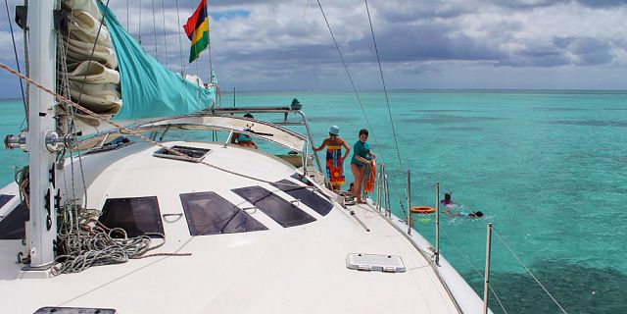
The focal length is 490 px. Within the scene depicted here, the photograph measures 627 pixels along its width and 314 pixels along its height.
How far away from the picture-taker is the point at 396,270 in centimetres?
508

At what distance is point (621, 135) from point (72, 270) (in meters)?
48.3

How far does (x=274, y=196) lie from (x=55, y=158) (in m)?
2.71

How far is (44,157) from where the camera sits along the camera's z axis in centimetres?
417

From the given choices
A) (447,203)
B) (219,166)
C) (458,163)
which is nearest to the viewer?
(219,166)

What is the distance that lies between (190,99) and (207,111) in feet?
11.4

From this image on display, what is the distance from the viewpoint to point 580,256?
11969mm

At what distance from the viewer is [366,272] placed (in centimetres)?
499

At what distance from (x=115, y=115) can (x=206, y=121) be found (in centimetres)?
510

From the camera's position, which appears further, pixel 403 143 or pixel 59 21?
pixel 403 143

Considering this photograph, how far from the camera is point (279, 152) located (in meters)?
27.1

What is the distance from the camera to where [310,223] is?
20.2 feet

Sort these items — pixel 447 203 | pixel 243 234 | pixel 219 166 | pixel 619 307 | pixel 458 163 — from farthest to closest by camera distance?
pixel 458 163 > pixel 447 203 > pixel 619 307 > pixel 219 166 > pixel 243 234

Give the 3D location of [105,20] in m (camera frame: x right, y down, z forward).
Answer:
(-2.05, -1.34, 4.83)

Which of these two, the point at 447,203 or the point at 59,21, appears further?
the point at 447,203

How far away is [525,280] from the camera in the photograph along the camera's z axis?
10.2m

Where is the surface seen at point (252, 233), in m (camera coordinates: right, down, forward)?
(-0.69, 0.86, 5.58)

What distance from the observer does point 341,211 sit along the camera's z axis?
7.54 metres

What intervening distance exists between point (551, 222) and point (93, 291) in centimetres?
1430

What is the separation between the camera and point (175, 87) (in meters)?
6.94

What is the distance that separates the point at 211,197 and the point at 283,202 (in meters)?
0.94

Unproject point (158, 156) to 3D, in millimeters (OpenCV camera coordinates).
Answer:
(-2124, -7, 6727)
